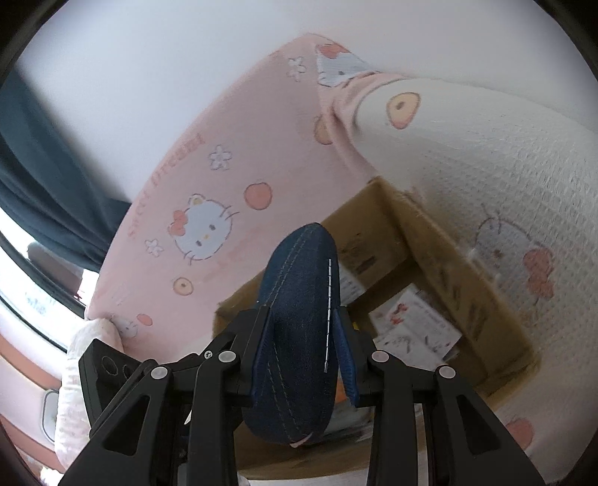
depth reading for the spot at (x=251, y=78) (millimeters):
384
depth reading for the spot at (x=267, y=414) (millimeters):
101
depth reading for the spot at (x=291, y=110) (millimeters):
423
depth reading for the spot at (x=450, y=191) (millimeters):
198
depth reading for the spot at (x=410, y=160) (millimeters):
241
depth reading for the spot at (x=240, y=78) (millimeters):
388
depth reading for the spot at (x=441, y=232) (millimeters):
156
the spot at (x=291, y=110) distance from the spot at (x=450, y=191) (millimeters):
374
